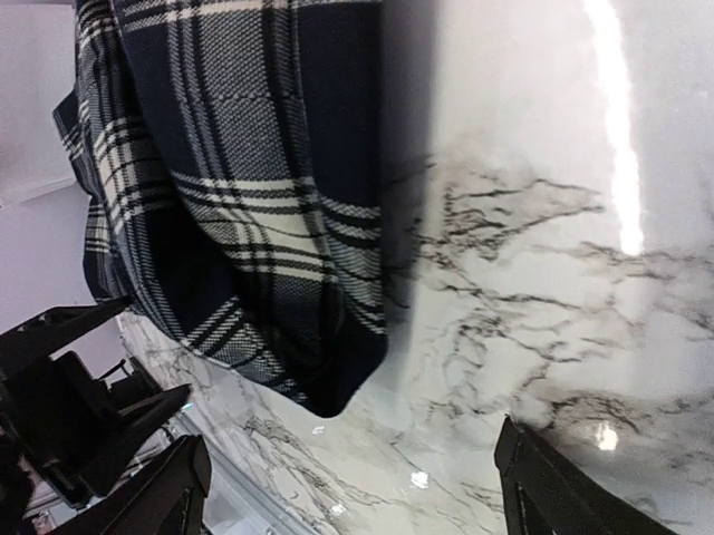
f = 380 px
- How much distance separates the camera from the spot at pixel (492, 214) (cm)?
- 8.5 centimeters
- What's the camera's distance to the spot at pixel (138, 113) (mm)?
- 110 millimeters
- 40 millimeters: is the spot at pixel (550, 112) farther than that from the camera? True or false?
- true
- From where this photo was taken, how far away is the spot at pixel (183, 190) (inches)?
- 4.3 inches
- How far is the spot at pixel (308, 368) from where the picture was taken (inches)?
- 4.4 inches
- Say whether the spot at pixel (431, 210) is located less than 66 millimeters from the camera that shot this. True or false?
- false
